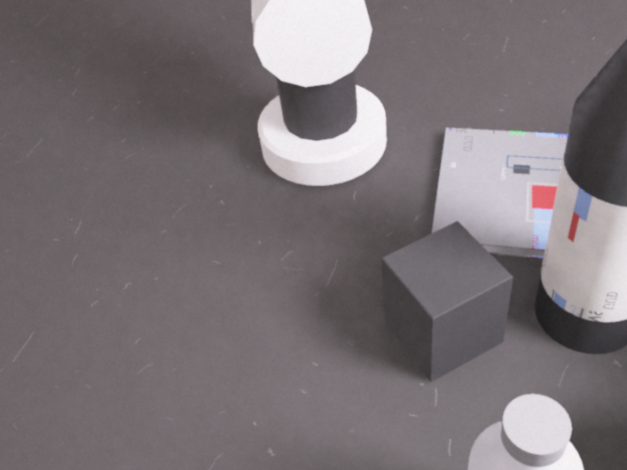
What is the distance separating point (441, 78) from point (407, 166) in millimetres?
137

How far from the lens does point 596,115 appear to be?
0.405 m

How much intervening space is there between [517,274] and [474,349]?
8.9 centimetres

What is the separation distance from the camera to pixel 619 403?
1.651 feet

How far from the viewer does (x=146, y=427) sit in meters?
0.528

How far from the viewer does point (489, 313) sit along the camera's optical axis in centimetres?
50.5

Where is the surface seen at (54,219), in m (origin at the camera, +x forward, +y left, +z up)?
(0.683, 0.237, 0.014)

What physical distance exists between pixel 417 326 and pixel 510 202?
0.580 feet

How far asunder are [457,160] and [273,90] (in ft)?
0.737

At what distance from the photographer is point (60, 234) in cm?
66.9

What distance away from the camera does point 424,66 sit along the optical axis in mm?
784

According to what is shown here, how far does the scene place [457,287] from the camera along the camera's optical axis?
0.486 metres

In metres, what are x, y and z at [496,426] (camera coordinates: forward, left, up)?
(0.373, -0.092, -0.096)

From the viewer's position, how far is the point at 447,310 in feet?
1.559

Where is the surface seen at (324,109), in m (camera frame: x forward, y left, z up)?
(0.641, -0.009, 0.108)

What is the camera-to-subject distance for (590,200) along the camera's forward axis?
0.434 meters

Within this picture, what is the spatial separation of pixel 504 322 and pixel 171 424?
9.72 inches

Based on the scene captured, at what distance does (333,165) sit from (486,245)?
152 millimetres
